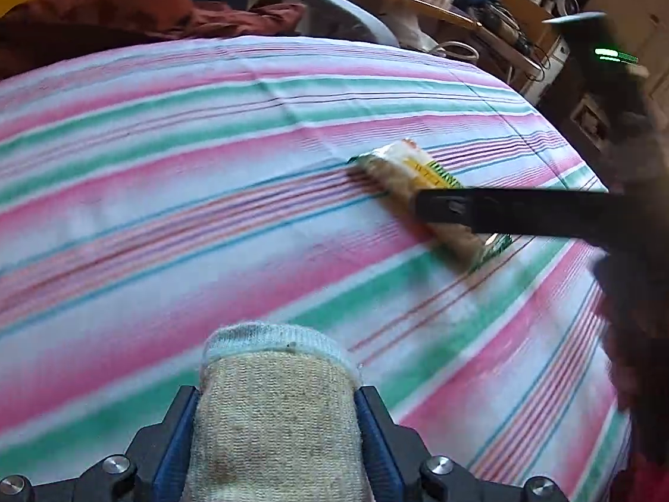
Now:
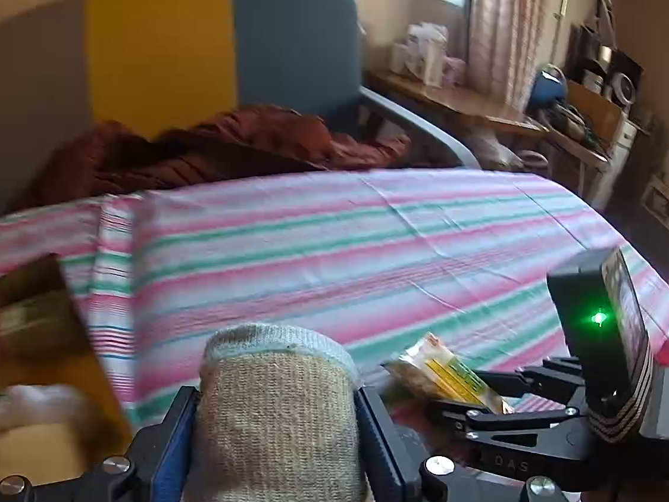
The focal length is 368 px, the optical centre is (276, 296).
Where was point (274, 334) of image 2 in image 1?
moved
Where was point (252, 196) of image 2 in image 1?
[38, 90]
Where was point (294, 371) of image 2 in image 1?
moved
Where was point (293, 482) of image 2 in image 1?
moved
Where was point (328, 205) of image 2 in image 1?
[154, 85]
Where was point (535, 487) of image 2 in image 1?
on the gripper
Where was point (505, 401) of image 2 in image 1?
hidden
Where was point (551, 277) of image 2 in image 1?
moved
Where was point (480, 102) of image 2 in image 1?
out of view
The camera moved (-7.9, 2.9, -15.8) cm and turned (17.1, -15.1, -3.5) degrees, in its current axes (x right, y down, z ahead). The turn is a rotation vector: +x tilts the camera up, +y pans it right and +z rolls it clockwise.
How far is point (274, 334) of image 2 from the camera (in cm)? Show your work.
Same point in image 1: it moved, so can't triangulate
Depth by eye: about 11.0 cm
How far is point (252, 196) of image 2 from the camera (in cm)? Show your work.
Same point in image 1: (38, 90)
Lens distortion: too large to triangulate
Depth by eye: about 43.8 cm
